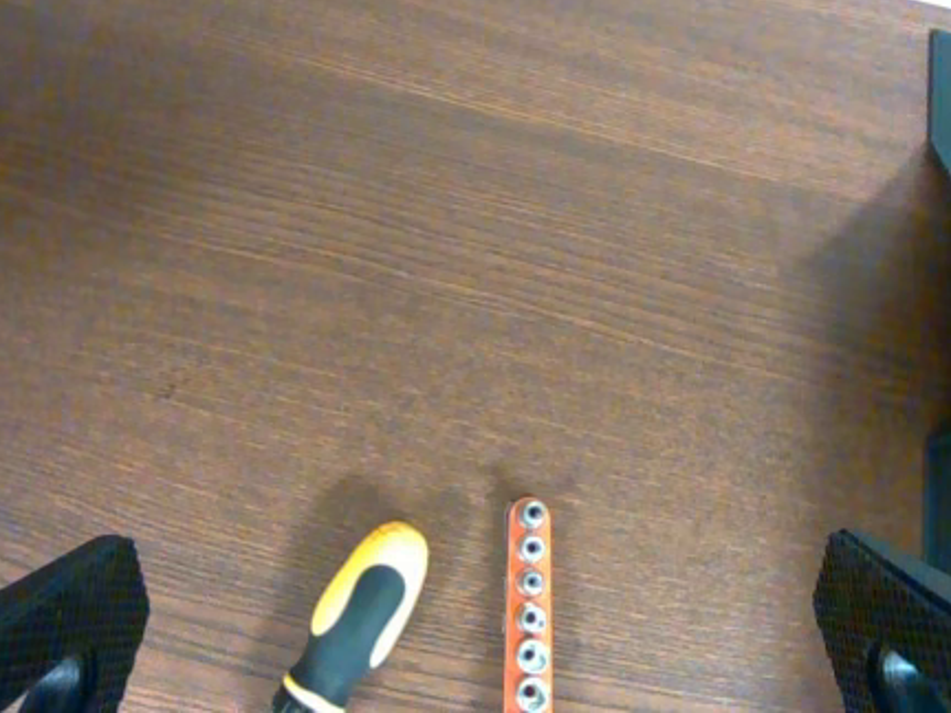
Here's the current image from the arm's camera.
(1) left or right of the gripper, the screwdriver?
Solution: Left.
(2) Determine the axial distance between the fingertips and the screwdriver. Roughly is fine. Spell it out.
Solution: Eleven centimetres.
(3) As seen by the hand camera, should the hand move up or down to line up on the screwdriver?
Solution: Down.
